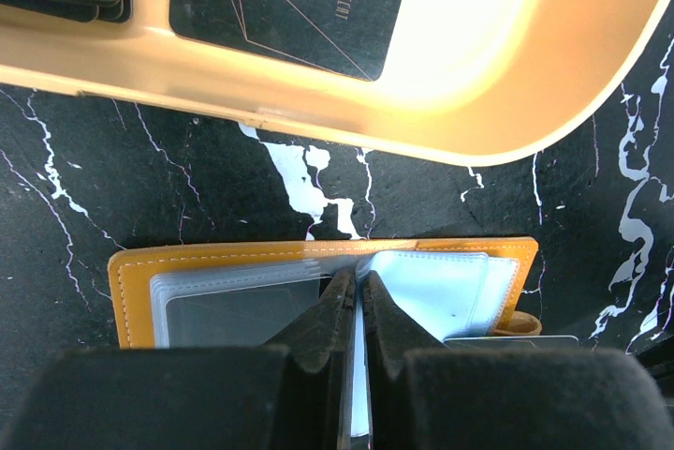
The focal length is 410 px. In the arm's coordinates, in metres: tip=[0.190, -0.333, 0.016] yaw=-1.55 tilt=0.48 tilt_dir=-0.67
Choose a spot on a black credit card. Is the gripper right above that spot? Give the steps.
Black credit card: pixel (329, 35)
Going straight down, the gripper lands at: (354, 271)
Error right in the picture ≈ -0.009 m
Error up in the picture ≈ 0.081 m
Picture right, in the arm's axes = (cos(yaw), sin(yaw)) = (cos(-1.55), sin(-1.55)) = (0.021, -1.000)
Picture up, in the arm's axes = (-sin(yaw), cos(yaw)) = (1.000, 0.021)
Move = error right × picture right + error up × picture up = -0.009 × (0.021, -1.000) + 0.081 × (1.000, 0.021) = (0.081, 0.011) m
Target = tip + move = (0.190, -0.333) + (0.081, 0.011) = (0.271, -0.322) m
Distance to move = √(0.081² + 0.011²) = 0.082 m
Lined up (within 0.02 m)? 0.082 ≥ 0.02, so no
